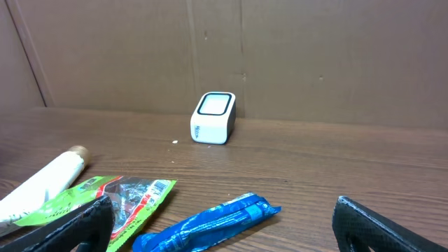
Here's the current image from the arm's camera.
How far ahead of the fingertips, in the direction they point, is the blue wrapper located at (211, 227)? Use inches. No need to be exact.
5 inches

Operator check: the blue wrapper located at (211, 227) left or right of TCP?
left

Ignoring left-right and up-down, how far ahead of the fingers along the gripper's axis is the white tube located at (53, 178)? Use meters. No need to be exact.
0.24 meters

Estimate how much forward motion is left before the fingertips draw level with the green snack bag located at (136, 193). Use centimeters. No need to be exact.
20 centimeters

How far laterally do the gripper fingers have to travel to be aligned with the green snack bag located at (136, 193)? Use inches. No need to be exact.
left 5 inches

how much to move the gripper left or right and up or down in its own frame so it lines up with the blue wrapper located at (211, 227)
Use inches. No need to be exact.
left 1 inch; down 6 inches

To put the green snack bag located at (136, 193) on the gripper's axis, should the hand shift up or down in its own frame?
down

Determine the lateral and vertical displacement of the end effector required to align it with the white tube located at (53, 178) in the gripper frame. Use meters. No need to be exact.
left 0.29 meters, then down 0.18 meters

